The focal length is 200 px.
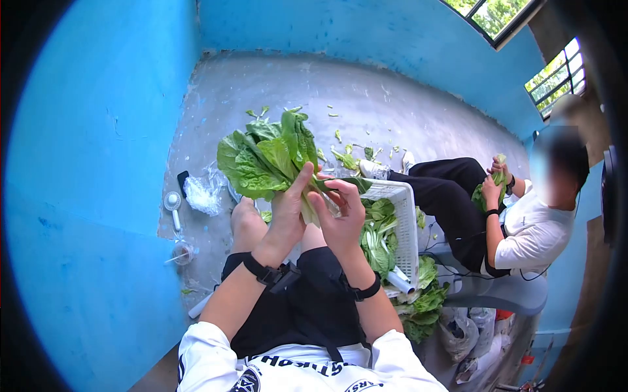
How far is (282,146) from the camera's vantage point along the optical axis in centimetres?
32.2

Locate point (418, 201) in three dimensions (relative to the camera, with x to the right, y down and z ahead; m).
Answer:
(0.564, 0.022, 0.955)

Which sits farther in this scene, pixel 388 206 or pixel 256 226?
pixel 388 206

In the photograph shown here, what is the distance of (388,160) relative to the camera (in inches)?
50.92

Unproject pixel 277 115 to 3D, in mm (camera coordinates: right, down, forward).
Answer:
(-220, -522, 1200)

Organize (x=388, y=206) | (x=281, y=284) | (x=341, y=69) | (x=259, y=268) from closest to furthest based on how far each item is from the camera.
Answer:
(x=259, y=268) → (x=281, y=284) → (x=388, y=206) → (x=341, y=69)

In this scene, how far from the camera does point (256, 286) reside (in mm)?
310

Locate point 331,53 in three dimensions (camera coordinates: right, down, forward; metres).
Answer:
(0.170, -1.244, 1.405)

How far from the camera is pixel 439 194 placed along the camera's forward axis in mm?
847

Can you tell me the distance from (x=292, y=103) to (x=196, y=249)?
1.063m

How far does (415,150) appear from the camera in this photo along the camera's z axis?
1.378 metres

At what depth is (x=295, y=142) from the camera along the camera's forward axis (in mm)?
316

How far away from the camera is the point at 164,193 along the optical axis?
0.880 m

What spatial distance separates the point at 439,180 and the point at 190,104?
1.547 m

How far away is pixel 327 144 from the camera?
3.993 feet

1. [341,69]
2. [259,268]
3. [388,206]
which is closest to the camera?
[259,268]

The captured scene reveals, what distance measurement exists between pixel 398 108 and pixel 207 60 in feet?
5.352

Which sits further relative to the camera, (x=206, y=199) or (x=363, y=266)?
(x=206, y=199)

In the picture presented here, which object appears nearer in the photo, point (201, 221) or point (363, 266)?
point (363, 266)

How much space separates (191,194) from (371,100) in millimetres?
1425

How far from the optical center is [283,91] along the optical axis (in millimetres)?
1256

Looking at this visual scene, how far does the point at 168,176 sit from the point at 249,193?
911mm

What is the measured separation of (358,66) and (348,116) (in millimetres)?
679
